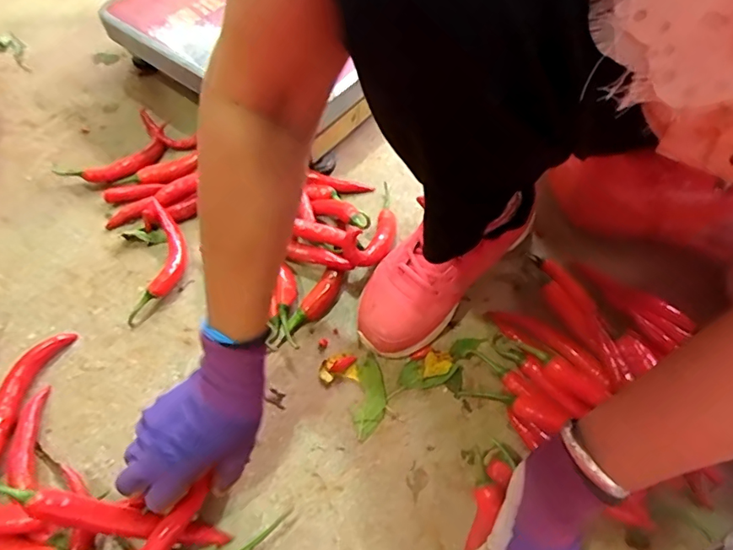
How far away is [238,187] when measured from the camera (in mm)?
321

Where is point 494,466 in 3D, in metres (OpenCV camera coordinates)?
(0.104, 0.155, 0.407)

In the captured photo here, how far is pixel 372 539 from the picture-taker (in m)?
0.421

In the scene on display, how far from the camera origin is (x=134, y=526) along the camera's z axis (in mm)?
406

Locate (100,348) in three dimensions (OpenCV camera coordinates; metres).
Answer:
(-0.256, 0.072, 0.515)

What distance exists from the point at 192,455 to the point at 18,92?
600mm

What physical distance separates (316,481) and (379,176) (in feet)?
1.163

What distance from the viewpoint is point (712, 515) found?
0.418 meters

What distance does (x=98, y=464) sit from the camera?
46.1 centimetres

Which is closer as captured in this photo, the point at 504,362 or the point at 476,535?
the point at 476,535

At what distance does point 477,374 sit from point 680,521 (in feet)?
0.684

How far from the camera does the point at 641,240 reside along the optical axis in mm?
560

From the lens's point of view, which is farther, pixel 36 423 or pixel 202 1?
pixel 202 1

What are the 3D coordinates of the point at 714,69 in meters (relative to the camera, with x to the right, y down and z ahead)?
(0.114, -0.067, 0.159)

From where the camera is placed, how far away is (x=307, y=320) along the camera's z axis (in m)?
0.521

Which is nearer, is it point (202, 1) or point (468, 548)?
point (468, 548)

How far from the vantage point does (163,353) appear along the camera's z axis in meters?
0.512

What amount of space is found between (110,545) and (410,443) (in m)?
0.256

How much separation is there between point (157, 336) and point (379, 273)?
229 mm

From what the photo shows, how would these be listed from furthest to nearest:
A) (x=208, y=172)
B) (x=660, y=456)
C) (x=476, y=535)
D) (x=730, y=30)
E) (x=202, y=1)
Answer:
(x=202, y=1) > (x=476, y=535) > (x=208, y=172) > (x=660, y=456) > (x=730, y=30)

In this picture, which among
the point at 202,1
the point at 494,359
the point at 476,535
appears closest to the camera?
the point at 476,535

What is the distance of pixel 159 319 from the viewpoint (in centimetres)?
52.7

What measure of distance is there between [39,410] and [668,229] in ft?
2.142
